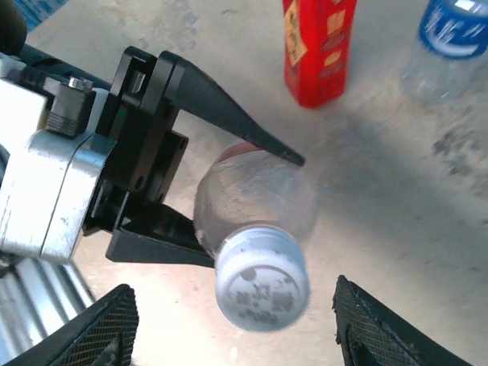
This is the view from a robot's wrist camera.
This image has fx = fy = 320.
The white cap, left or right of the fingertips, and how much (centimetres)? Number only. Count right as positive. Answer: 0.9
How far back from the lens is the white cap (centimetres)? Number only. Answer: 9.7
